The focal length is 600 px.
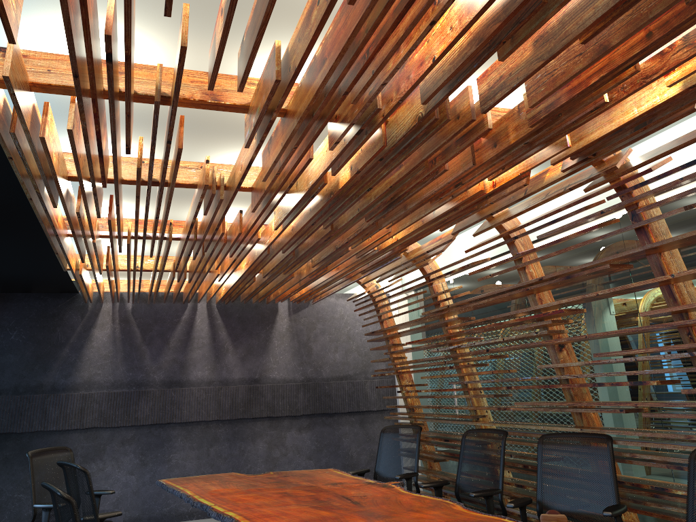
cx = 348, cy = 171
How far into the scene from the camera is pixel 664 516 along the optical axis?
398 cm

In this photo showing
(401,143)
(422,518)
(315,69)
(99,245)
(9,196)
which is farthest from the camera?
(99,245)

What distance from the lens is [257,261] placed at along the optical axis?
639 centimetres

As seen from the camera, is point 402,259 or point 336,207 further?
point 402,259

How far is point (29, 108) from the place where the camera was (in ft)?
9.81

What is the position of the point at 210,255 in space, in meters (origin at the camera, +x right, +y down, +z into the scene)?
(-1.36, 0.83, 5.89)

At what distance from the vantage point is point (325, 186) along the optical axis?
14.5 ft

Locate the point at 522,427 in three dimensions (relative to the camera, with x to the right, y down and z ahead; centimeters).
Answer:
(153, 225, 524)

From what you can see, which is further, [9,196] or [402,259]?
[402,259]

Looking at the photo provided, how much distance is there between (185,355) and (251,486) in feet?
11.4

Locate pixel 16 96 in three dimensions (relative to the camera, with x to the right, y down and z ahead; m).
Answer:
(-1.49, -0.34, 2.68)

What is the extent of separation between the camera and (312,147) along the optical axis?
3.60m

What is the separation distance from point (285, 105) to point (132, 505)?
6933mm

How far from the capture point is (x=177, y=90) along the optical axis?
2713mm

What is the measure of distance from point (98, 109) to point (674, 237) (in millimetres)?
3276

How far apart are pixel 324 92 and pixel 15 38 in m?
1.30

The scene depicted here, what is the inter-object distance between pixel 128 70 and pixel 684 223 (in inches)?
179

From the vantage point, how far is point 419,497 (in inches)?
177

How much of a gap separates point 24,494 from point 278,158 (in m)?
6.74

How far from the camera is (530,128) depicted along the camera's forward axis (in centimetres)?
336

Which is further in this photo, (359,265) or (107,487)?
(107,487)

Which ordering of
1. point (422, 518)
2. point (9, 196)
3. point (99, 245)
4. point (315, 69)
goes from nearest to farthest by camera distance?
point (315, 69) → point (422, 518) → point (9, 196) → point (99, 245)

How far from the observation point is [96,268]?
652 cm
